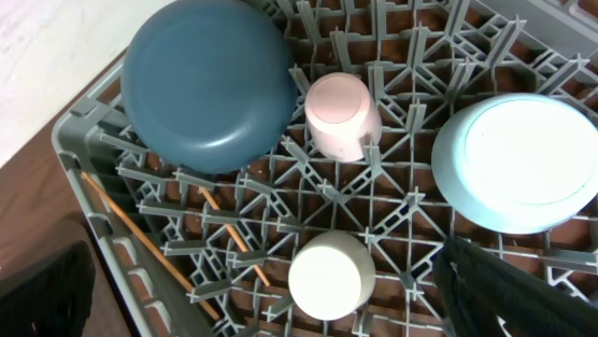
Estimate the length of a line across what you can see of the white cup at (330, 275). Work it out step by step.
Real size ≈ 6.0 cm
Edge pixels: (303, 248), (360, 305)
Apparent size = √((360 − 303)² + (305 − 248)²) = 81 px
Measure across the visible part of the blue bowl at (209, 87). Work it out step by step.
Real size ≈ 18.5 cm
Edge pixels: (125, 59), (293, 107)
Apparent size = √((293 − 125)² + (107 − 59)²) = 175 px
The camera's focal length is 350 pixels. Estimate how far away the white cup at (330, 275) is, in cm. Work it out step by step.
Distance from the camera = focal length × real size / apparent size = 350 × 6.0 / 81 = 25.9 cm
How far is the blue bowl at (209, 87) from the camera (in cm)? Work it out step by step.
Distance from the camera = focal length × real size / apparent size = 350 × 18.5 / 175 = 37.0 cm
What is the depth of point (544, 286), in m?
0.07
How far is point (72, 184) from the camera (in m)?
0.39
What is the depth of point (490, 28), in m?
0.37
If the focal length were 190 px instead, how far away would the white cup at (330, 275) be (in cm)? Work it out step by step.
Distance from the camera = focal length × real size / apparent size = 190 × 6.0 / 81 = 14.1 cm
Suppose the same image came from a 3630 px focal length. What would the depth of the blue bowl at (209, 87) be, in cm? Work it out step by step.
Distance from the camera = focal length × real size / apparent size = 3630 × 18.5 / 175 = 383.7 cm
